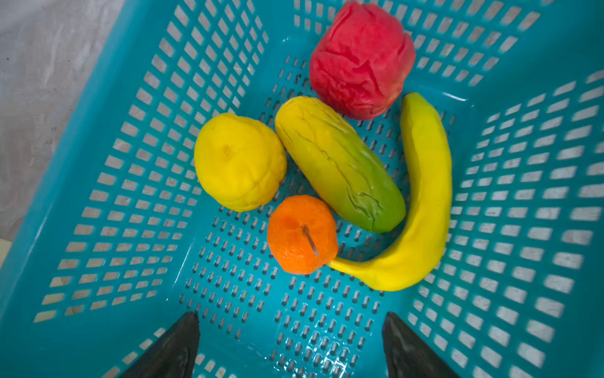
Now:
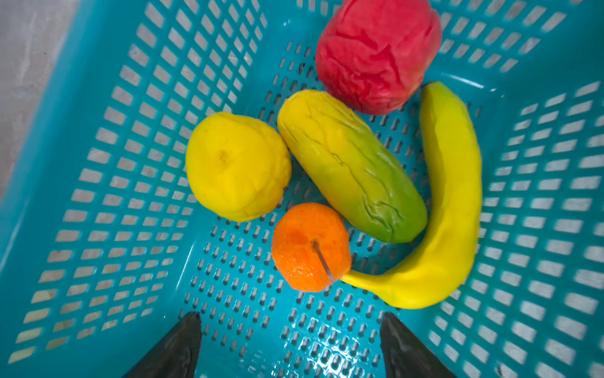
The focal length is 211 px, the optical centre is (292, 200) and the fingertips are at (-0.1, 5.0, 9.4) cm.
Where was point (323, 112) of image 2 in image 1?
[314, 115]
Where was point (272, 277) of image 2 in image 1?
[267, 264]
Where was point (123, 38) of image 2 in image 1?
[148, 49]
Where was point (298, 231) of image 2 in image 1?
[290, 217]
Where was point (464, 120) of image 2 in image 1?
[436, 125]
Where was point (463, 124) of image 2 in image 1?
[435, 128]
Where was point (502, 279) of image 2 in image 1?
[467, 261]
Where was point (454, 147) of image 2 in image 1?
[427, 147]
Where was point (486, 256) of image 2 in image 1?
[456, 244]
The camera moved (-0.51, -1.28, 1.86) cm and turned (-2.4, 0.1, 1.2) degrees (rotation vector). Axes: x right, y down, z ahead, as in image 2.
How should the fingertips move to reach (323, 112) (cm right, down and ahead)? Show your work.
In image 1: (314, 115)
Lens distortion: small
Corrected for the turn = (314, 115) rotated by (2.4, -0.1, -1.2) degrees = (312, 104)
Disparity in x = 312 − 323 = -11 px
Pixels from centre = 312 − 292 = 20 px
Depth = (focal length × move right − pixels from centre × move ahead) ÷ disparity = (211 × (-0.51) − 20 × 1.86) ÷ (-11) = (-107.61 − 37.2) ÷ (-11) = -144.81 ÷ (-11) = 13.2 cm
Right of the camera ≈ 1.9 cm
Down from the camera ≈ -5.1 cm
Offset = (right, down, depth) − fingertips = (1.9, -5.1, 13.2) − (-0.1, 5.0, 9.4) = (2.0, -10.1, 3.8) cm
Between the fingers? no
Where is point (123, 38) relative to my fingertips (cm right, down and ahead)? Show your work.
In image 1: (148, 49)
Lens distortion: small
Corrected for the turn = (148, 49) rotated by (2.4, -0.1, -1.2) degrees = (140, 38)
Disparity in x = 140 − 123 = 17 px
Pixels from centre = 140 − 292 = -152 px
Depth = (focal length × move right − pixels from centre × move ahead) ÷ disparity = (211 × (-0.51) − (-152) × 1.86) ÷ 17 = (-107.61 − (-282.72)) ÷ 17 = 175.11 ÷ 17 = 10.3 cm
Right of the camera ≈ -8.2 cm
Down from the camera ≈ -7.4 cm
Offset = (right, down, depth) − fingertips = (-8.2, -7.4, 10.3) − (-0.1, 5.0, 9.4) = (-8.1, -12.4, 0.9) cm
Between the fingers? no
